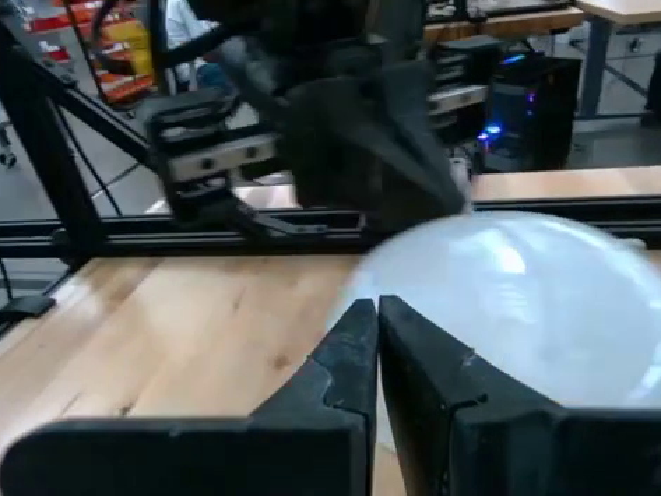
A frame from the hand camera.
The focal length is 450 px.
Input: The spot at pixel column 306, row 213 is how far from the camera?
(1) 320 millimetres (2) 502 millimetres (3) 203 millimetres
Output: (2) 502 millimetres
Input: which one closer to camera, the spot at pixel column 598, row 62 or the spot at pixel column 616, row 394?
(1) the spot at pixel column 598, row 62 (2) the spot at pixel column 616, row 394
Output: (2) the spot at pixel column 616, row 394
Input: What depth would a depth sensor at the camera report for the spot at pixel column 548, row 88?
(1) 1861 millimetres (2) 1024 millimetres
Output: (1) 1861 millimetres
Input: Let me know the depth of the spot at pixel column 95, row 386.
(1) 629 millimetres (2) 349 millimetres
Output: (2) 349 millimetres
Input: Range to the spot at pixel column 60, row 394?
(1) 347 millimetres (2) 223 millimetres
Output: (1) 347 millimetres
